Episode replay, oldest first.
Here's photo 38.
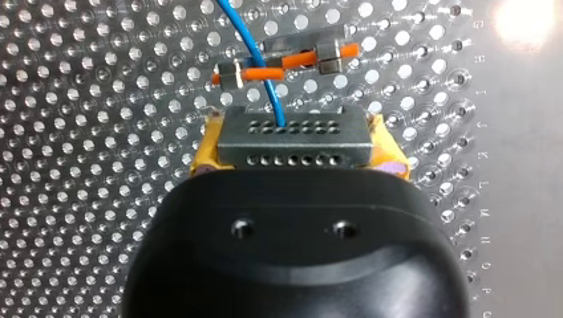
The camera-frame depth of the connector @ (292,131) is 0.146 m.
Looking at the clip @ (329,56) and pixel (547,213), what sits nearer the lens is the clip @ (329,56).
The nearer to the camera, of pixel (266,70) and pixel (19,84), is pixel (266,70).
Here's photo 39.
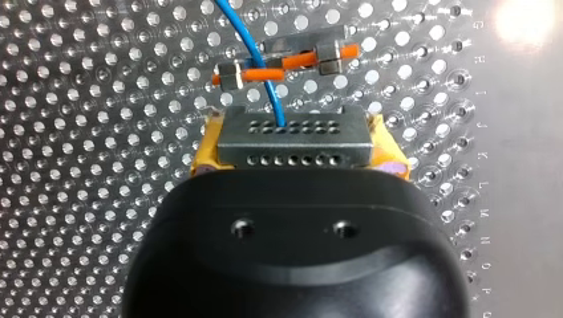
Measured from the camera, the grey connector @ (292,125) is 0.143 m away.
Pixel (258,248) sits 0.083 m from the camera.
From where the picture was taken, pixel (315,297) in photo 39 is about 0.078 m away.
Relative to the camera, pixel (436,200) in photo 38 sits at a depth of 0.271 m.
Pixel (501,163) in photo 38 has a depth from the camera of 0.254 m.
